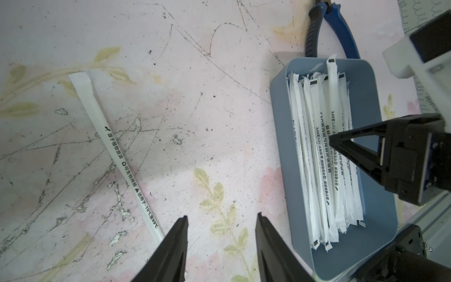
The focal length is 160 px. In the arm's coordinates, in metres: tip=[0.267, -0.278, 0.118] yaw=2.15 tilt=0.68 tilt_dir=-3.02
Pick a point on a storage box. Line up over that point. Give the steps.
Storage box: pixel (362, 241)
Spot straight below the gripper: (194, 193)
Offset right in the picture ≈ 0.256 m
Offset up in the picture ≈ -0.079 m
Picture right, in the arm's axes = (cos(yaw), sin(yaw)) = (cos(2.15), sin(2.15)) = (-0.547, 0.837)
Picture up, in the arm's axes = (-sin(yaw), cos(yaw)) = (-0.837, -0.547)
Move = offset right × picture right + offset up × picture up = 0.256 × (-0.547, 0.837) + (-0.079) × (-0.837, -0.547) = (-0.074, 0.257) m
Goal = tip + move = (0.267, -0.278) + (-0.074, 0.257) = (0.193, -0.021) m
Length of the move = √((-0.074)² + 0.257²) = 0.267 m
Lined up already (within 0.02 m)? 0.267 ≥ 0.02, so no
